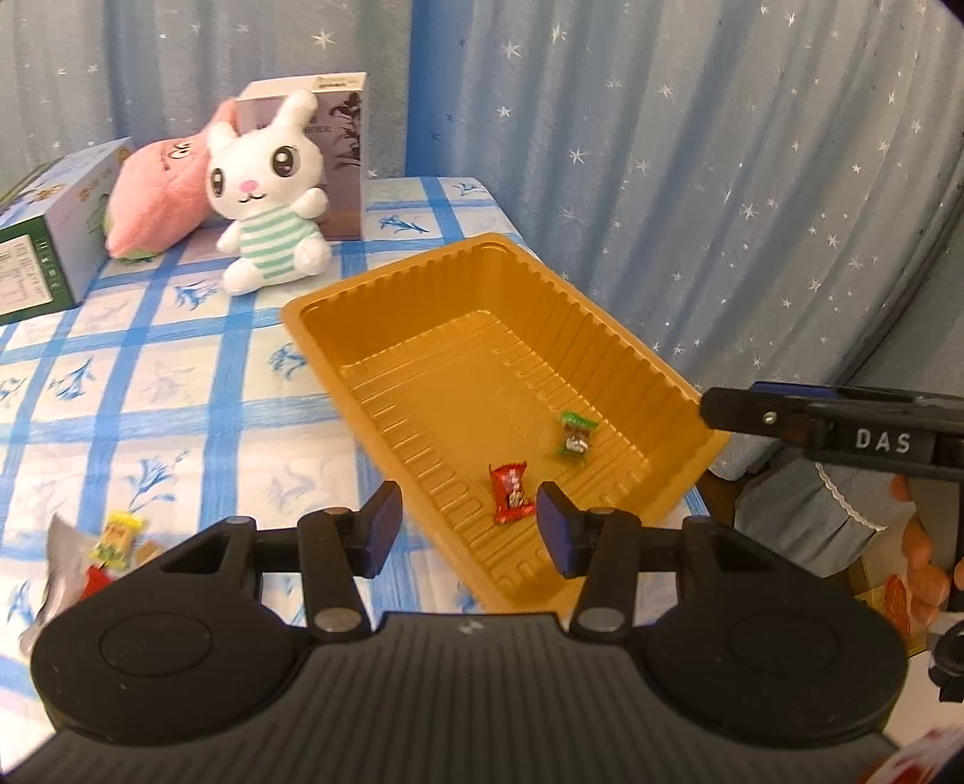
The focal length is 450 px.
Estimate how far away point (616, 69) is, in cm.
52.1
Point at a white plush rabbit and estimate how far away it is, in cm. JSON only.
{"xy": [266, 193], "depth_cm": 35.6}
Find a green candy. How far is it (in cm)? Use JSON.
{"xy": [576, 432], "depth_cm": 32.6}
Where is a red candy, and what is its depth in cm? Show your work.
Pixel: (511, 492)
Opposite edges: (506, 464), (515, 520)
Size in pixels = √((515 - 506)² + (520 - 464)²) = 57 px
Real size ≈ 3.8 cm
Distance = focal length · real size / size in pixels = 450 · 3.8 / 57 = 30.0 cm
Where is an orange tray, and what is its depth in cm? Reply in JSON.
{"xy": [603, 329], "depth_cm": 34.0}
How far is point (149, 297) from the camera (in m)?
0.396
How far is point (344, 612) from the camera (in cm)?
6.1
